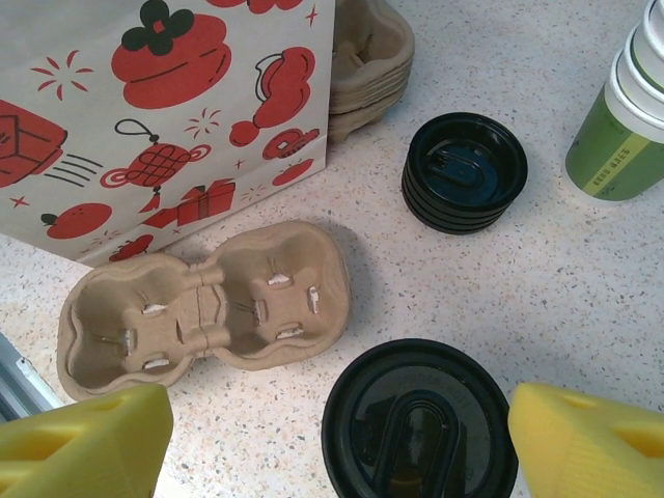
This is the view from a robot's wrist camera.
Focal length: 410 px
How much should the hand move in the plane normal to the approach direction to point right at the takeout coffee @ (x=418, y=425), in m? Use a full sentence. To line the gripper up with the takeout coffee @ (x=418, y=425) in its own frame, it should move 0.036 m right and 0.074 m down.
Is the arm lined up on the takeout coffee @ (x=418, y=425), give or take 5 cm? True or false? false
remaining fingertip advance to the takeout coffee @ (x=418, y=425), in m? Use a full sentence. Depth-wise, along the approach, the takeout coffee @ (x=418, y=425) lies in front of the fingers by 0.058 m.
